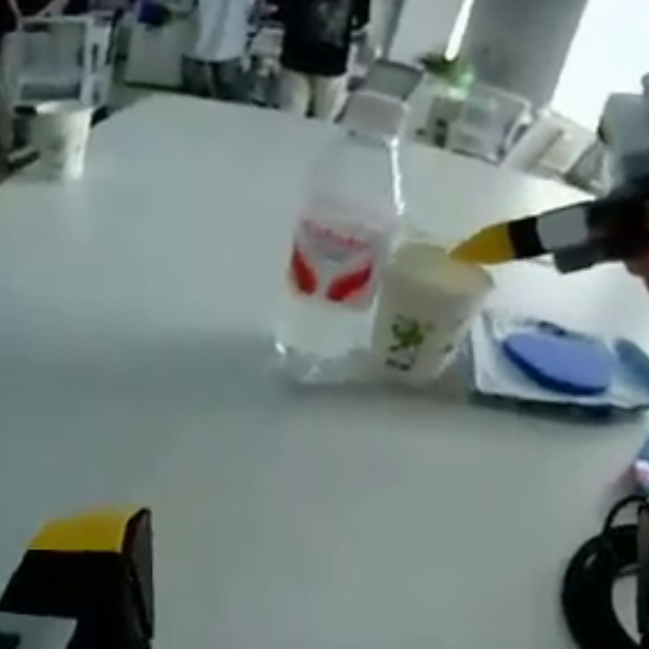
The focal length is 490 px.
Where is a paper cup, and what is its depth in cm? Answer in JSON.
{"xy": [421, 308], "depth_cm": 29.2}
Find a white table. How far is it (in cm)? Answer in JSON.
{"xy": [31, 405], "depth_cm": 21.8}
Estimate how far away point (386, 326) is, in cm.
30.8
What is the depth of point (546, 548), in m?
0.238
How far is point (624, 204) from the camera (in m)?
0.261
